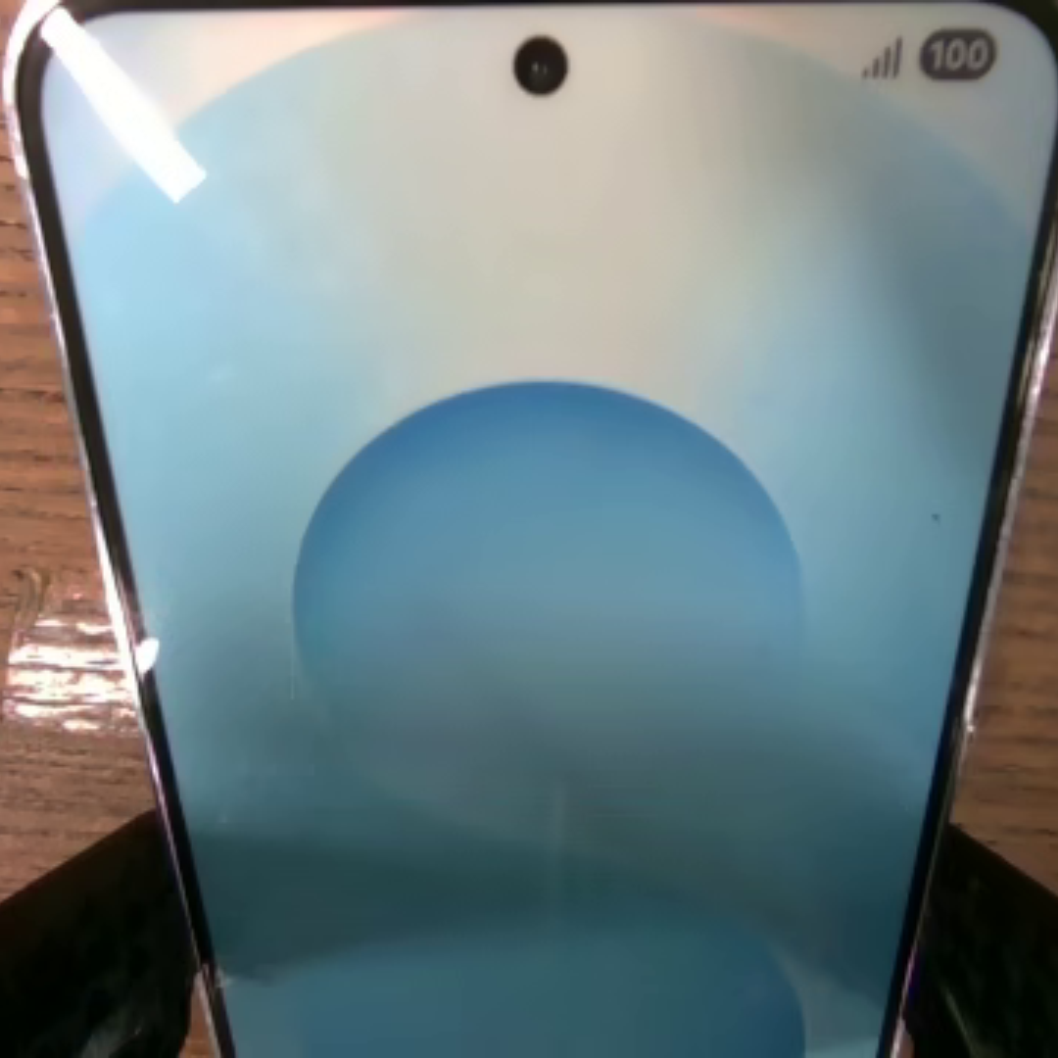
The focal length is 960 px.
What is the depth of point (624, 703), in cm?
7.9
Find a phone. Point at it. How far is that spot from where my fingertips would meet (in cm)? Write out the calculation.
Where the fingertips would meet: at (547, 868), depth ≈ 9.5 cm
Phone: at (551, 289), depth ≈ 6.6 cm
Ahead = object depth - fingertip depth = 6.6 - 9.5 = -2.9 cm
Right of the fingertips ≈ 0.1 cm
Down from the fingertips ≈ -5.0 cm
Total distance = sqrt(ahead^2 + right^2 + down^2) = sqrt((-2.9)^2 + 0.1^2 + (-5.0)^2) = 5.8 cm
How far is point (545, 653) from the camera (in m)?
0.077
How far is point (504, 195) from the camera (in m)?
0.063
